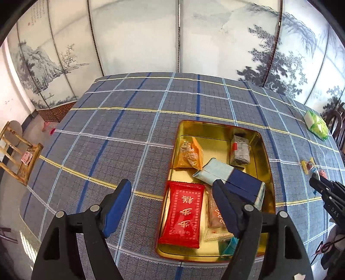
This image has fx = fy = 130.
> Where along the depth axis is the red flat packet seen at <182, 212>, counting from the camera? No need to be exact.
~18 cm
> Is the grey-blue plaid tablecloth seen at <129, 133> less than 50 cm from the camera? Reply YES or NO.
YES
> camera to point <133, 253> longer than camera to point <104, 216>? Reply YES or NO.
YES
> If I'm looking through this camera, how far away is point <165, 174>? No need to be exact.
~24 cm
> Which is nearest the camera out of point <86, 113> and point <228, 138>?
point <228, 138>
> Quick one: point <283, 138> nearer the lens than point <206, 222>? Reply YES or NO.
NO
